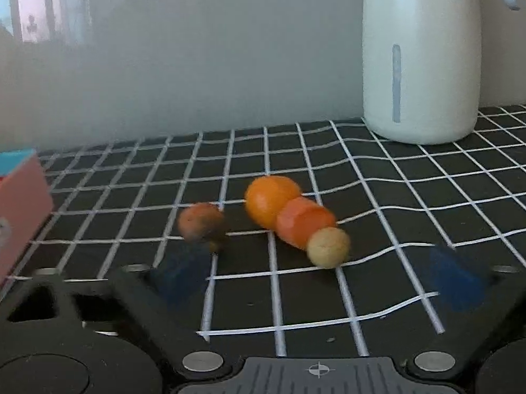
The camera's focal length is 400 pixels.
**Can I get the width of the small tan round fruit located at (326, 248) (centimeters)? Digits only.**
2.4

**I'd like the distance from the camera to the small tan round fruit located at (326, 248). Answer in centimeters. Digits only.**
21.7

